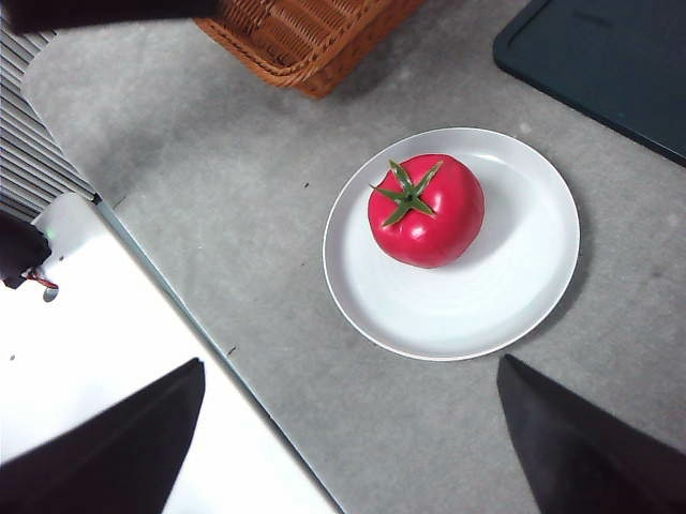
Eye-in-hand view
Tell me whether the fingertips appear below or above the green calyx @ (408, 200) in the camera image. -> In the camera image, the fingertips are below the green calyx @ (408, 200).
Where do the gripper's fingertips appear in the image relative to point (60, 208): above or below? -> The gripper's fingertips appear below point (60, 208) in the image.
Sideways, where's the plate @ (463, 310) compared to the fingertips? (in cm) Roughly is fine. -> The lateral move that lines the hand up with the plate @ (463, 310) is 8 centimetres to the right.
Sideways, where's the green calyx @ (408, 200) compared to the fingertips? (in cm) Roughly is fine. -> The lateral move that lines the hand up with the green calyx @ (408, 200) is 4 centimetres to the right.
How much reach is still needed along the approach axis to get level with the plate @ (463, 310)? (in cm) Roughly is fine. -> Along the tool axis, the plate @ (463, 310) sits beyond the tool tip by 20 centimetres.
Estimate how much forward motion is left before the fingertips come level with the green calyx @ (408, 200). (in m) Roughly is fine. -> Along where the gripper points, the separation between its tips and the green calyx @ (408, 200) is 0.21 metres.
